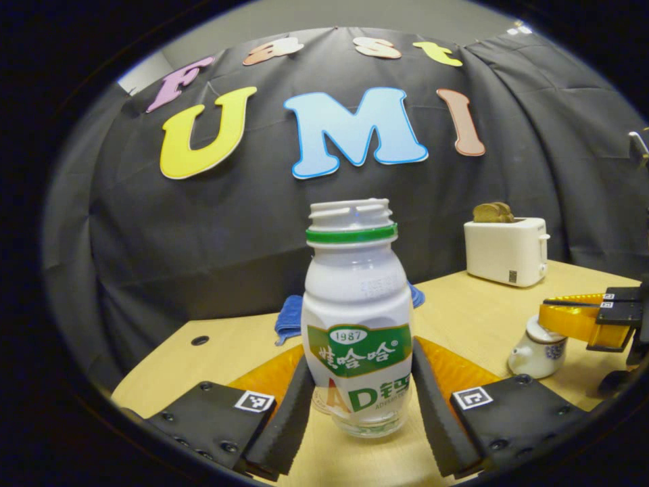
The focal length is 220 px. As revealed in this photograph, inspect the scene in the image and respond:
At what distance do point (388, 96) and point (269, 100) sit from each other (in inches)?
14.06

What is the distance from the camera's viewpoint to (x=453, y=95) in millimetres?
478

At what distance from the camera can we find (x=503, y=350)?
192 mm

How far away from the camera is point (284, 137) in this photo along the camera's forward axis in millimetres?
518

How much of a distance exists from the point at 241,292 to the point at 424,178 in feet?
2.050

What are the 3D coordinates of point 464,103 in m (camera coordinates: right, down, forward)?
(0.451, -0.570, 0.480)

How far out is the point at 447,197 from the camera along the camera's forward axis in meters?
0.523

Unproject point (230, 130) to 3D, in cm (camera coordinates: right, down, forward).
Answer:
(-29.4, -37.1, 51.4)

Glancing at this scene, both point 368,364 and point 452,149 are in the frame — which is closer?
point 368,364

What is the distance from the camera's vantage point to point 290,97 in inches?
19.79

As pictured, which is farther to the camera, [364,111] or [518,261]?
[364,111]

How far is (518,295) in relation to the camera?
1.021 feet

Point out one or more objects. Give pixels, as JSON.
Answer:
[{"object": "small white teapot", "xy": [534, 355]}]

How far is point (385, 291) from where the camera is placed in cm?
8.4

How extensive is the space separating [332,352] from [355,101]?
668 mm

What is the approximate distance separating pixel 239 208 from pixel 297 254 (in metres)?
0.211

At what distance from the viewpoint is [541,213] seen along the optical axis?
493 millimetres

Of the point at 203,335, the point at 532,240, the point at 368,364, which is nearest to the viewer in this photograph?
the point at 368,364
